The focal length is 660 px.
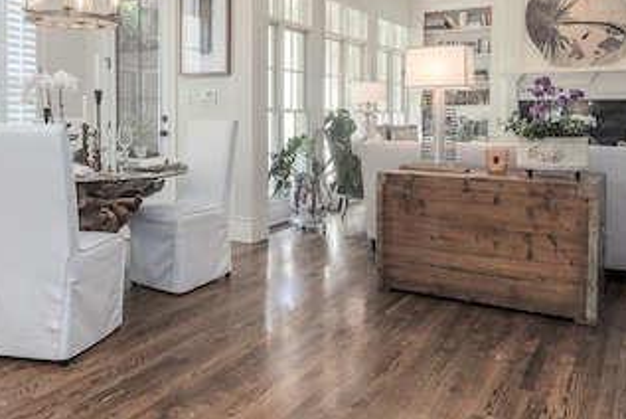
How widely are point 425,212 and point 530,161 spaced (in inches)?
24.0

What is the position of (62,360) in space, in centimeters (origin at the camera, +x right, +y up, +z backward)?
(-102, -61, -267)

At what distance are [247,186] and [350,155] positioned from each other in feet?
5.96

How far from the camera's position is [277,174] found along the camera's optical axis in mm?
6368

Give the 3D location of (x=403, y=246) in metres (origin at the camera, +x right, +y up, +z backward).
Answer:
(0.51, -0.20, -3.81)

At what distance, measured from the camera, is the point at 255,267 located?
4500 millimetres

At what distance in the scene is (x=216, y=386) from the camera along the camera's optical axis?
8.29 ft

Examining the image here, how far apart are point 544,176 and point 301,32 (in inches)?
152

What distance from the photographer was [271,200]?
639 centimetres

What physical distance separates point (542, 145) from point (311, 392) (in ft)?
6.09

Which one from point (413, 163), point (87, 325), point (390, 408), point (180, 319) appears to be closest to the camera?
point (390, 408)

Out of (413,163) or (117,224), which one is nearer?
(117,224)

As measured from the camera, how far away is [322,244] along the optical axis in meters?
5.35

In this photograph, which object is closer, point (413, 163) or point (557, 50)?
point (413, 163)

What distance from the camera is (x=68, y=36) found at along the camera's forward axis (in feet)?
18.6

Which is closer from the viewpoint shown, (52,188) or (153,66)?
(52,188)

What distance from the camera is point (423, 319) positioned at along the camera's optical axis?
11.2 feet

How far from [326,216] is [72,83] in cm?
355

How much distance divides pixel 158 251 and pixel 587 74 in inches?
244

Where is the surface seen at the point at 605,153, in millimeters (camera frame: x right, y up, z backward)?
(1713, 338, -4012)

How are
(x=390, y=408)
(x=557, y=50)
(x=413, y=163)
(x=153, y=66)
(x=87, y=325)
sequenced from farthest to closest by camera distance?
(x=557, y=50), (x=153, y=66), (x=413, y=163), (x=87, y=325), (x=390, y=408)

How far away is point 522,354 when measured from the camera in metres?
2.93

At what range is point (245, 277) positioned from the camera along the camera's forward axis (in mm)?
4217
